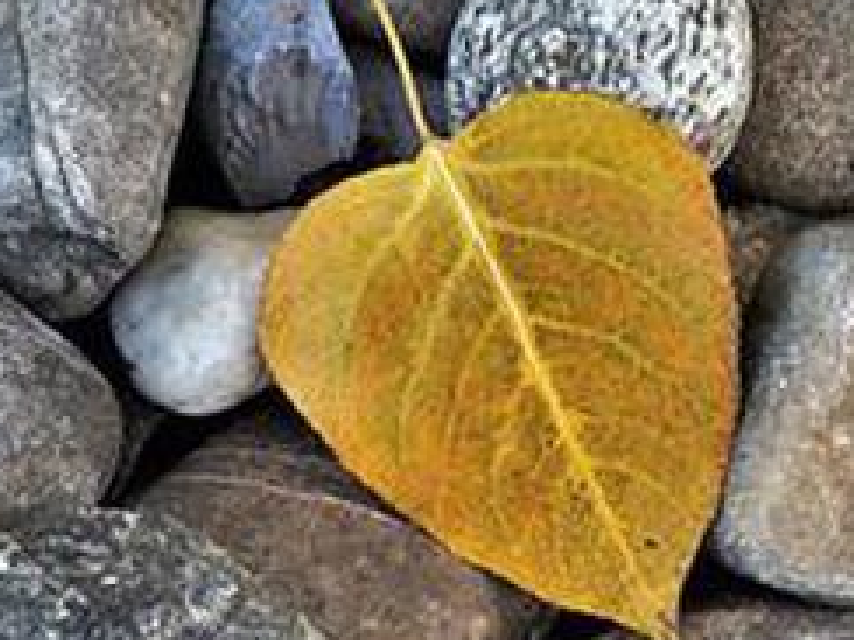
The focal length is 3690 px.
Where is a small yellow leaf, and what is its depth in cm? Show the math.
Position in the image: (523, 347)
Edge pixels: (425, 145), (670, 634)
Apparent size = sqrt((670 - 425)^2 + (634 - 145)^2) = 547 px
Physical size: about 6.7 cm
Depth = focal length * physical size / apparent size = 3690 * 6.7 / 547 = 45.2 cm
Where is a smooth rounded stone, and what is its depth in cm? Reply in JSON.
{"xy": [61, 19], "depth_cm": 45.4}
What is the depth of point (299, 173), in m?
0.479
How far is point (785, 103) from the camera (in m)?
0.476
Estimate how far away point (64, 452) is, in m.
0.452
